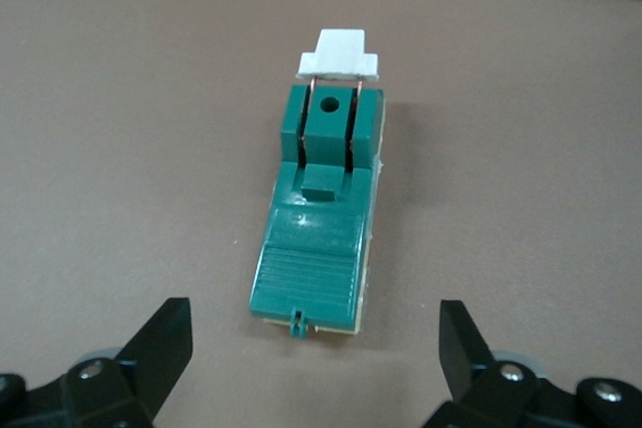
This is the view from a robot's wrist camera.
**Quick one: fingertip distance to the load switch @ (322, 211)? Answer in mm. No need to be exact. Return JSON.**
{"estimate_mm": 49}

